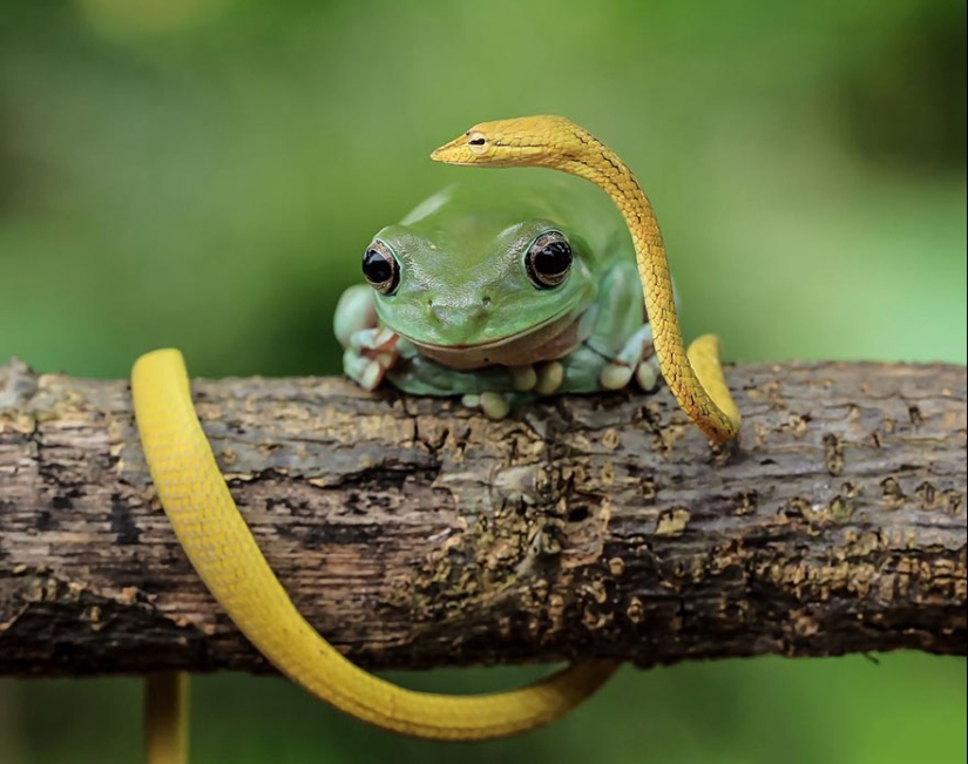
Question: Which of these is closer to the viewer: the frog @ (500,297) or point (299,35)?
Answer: The frog @ (500,297)

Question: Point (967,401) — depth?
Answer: 23.6 centimeters

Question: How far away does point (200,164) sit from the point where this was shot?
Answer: 29.1 centimeters

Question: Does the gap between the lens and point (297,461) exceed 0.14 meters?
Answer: Yes

